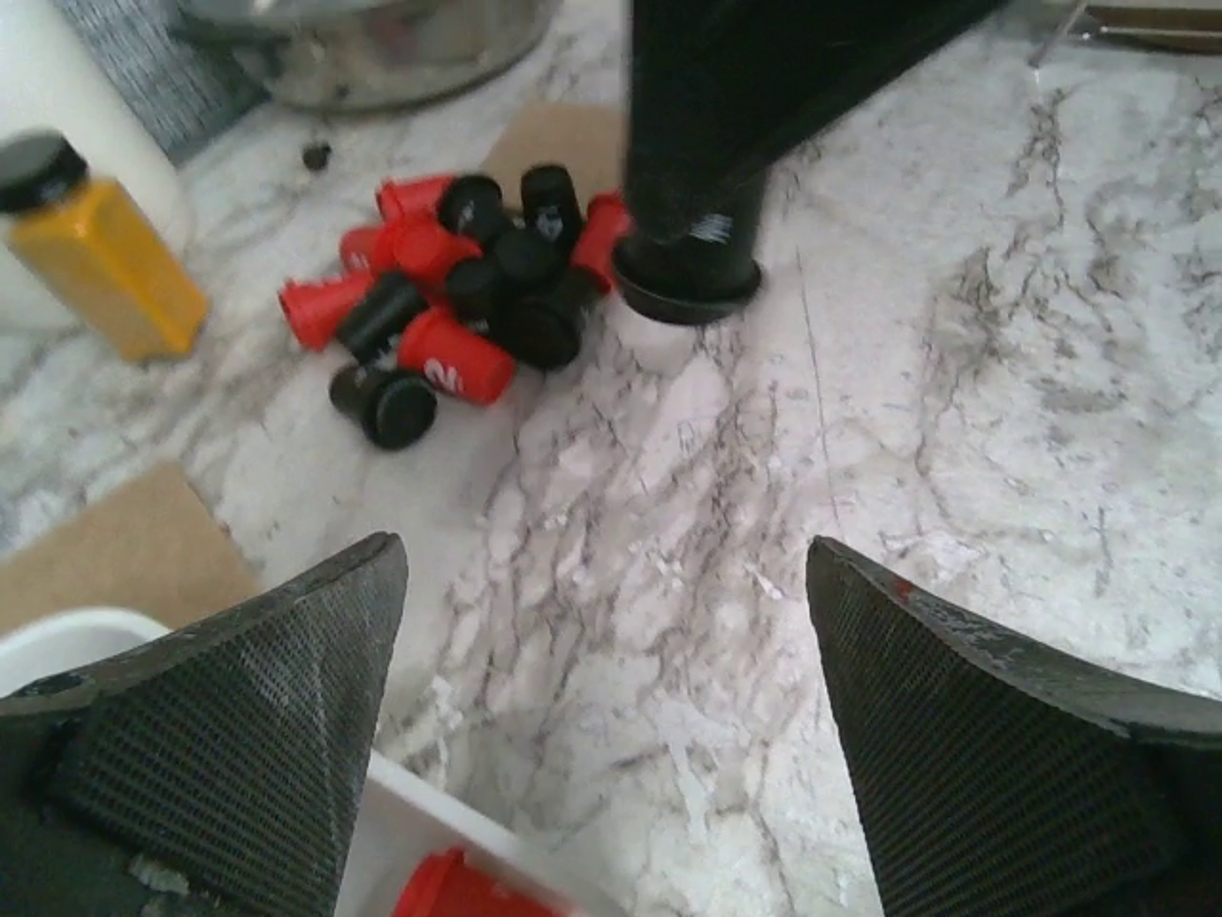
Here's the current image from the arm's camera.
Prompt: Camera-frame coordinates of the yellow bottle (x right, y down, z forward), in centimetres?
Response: [-23.1, -9.9, 32.2]

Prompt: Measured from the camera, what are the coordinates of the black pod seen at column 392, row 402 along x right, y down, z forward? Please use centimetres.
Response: [-9.0, -2.4, 30.8]

